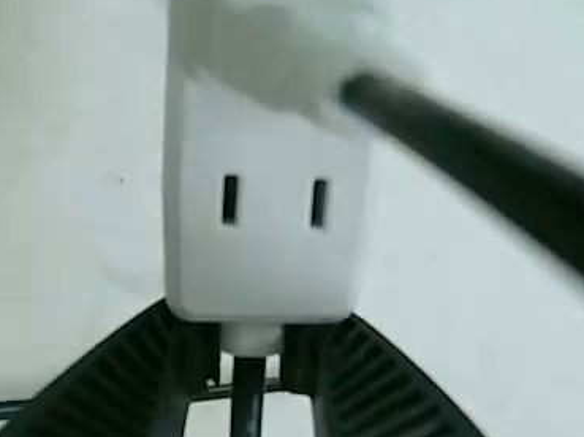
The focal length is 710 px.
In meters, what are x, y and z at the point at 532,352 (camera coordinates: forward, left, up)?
(0.289, -0.097, -0.054)

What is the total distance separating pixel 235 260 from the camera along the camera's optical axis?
0.108m

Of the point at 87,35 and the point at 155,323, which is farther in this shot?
the point at 87,35

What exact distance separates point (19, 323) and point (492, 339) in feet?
0.576

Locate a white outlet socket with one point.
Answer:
(268,219)

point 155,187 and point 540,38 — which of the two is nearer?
point 155,187

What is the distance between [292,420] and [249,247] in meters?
0.138

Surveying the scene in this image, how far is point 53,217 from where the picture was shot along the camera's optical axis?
19.9 centimetres

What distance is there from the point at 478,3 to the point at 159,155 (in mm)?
153

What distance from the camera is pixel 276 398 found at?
0.230m

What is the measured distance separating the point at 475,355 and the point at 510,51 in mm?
126

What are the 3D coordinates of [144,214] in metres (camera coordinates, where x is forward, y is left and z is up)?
(0.212, 0.044, 0.001)

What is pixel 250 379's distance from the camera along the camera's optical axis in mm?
122

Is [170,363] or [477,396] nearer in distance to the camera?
[170,363]

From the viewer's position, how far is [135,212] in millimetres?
211

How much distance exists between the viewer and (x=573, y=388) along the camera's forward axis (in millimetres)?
299

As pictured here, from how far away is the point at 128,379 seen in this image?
10.2 centimetres

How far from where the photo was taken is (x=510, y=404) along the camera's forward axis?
0.281 metres
